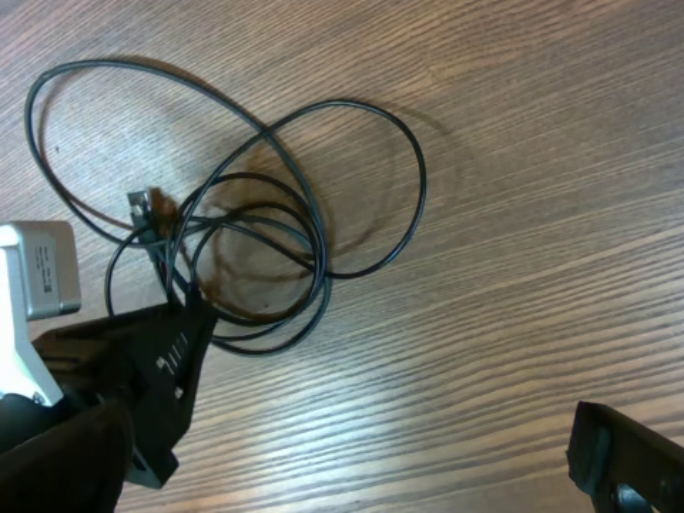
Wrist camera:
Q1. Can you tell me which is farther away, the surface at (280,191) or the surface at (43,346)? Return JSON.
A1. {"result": "surface at (280,191)"}

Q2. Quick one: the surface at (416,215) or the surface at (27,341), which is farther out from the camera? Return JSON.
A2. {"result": "surface at (416,215)"}

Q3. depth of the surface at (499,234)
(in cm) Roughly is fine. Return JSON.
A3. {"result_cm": 27}

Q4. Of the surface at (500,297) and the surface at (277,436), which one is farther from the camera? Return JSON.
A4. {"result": "surface at (277,436)"}

